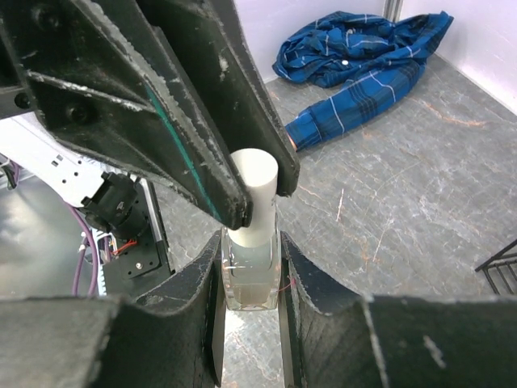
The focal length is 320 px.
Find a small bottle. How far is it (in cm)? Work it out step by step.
Position in the image: (250, 250)
Endpoints: (222, 229), (277, 229)
Apparent size = 277 − 222 = 55 px
True size ≈ 2.0 cm
Depth = focal length × true size ÷ apparent size = 320 × 2.0 ÷ 55 = 11.6 cm
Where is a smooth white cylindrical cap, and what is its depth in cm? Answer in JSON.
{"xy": [257, 166], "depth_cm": 9.1}
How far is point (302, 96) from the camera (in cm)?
71.7
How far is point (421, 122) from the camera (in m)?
0.626
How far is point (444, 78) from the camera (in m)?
0.678
